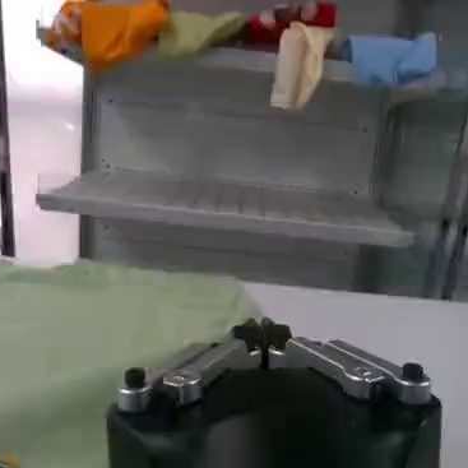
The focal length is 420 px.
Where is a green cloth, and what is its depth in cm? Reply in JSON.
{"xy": [198, 31], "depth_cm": 84.7}
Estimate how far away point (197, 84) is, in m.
1.245
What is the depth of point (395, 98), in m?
1.206
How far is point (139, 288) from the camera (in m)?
0.421
